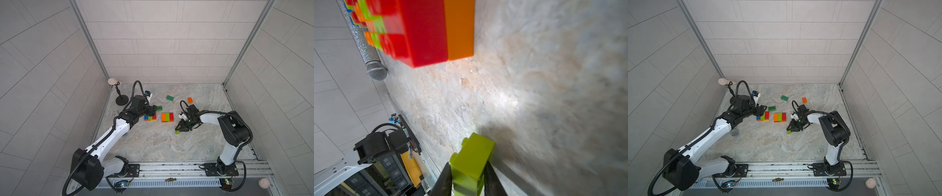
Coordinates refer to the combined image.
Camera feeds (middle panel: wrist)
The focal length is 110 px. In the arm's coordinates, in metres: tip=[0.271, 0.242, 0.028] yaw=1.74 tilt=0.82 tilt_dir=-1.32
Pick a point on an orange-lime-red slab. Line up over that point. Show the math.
Orange-lime-red slab: at (429, 33)
Spot straight below the gripper: (481, 152)
Error right in the picture ≈ -0.013 m
Error up in the picture ≈ 0.091 m
Picture right, in the arm's axes = (cos(yaw), sin(yaw)) = (cos(1.74), sin(1.74)) = (-0.168, 0.986)
Picture up, in the arm's axes = (-sin(yaw), cos(yaw)) = (-0.986, -0.168)
Move = error right × picture right + error up × picture up = -0.013 × (-0.168, 0.986) + 0.091 × (-0.986, -0.168) = (-0.088, -0.028) m
Target = tip + move = (0.271, 0.242) + (-0.088, -0.028) = (0.183, 0.214) m
Distance to move = √((-0.088)² + (-0.028)²) = 0.092 m
Lined up already (within 0.02 m)? 0.092 ≥ 0.02, so no
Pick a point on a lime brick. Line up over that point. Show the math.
Lime brick: at (472, 161)
Spot straight below the gripper: (481, 152)
Error right in the picture ≈ 0.008 m (as if seen from straight overhead; perspective puts the point's pixel left of the landing spot)
Error up in the picture ≈ 0.019 m (as if seen from straight overhead; perspective puts the point's pixel below the landing spot)
Picture right, in the arm's axes = (cos(yaw), sin(yaw)) = (cos(1.74), sin(1.74)) = (-0.168, 0.986)
Picture up, in the arm's axes = (-sin(yaw), cos(yaw)) = (-0.986, -0.168)
Move = error right × picture right + error up × picture up = 0.008 × (-0.168, 0.986) + 0.019 × (-0.986, -0.168) = (-0.020, 0.005) m
Target = tip + move = (0.271, 0.242) + (-0.020, 0.005) = (0.251, 0.247) m
Distance to move = √((-0.020)² + 0.005²) = 0.021 m
Lined up already (within 0.02 m)? 0.021 ≥ 0.02, so no
